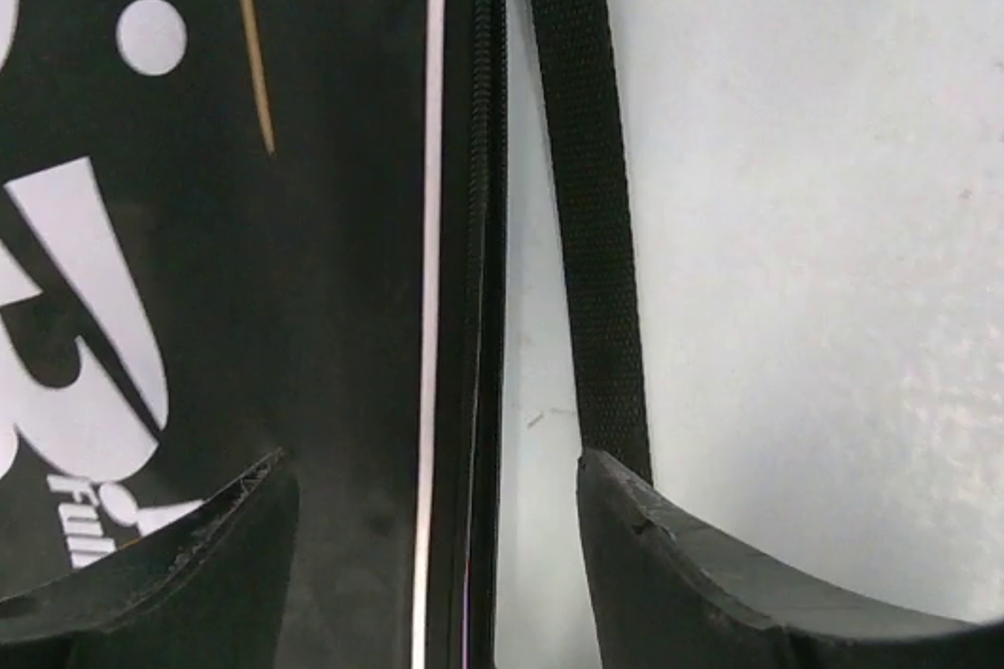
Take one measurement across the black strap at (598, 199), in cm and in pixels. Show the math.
Physical span ≈ 1.7 cm
Endpoints: (557, 204), (627, 196)
Apparent span = sqrt((627 - 557)^2 + (204 - 196)^2) = 70 px
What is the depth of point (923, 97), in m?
0.153
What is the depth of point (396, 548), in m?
0.193
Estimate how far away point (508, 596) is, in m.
0.214
